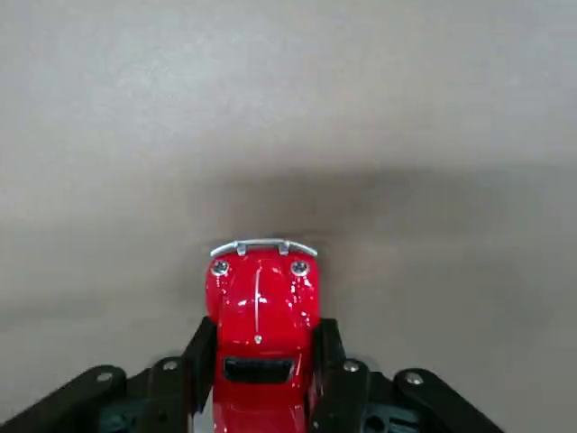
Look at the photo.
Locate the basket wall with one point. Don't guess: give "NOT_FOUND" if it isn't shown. NOT_FOUND
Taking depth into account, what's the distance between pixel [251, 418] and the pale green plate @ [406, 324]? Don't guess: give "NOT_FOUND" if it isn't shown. NOT_FOUND
Can the camera see the car right now? yes
what depth is pixel [417, 310] at Somewhere near 0.174 meters.
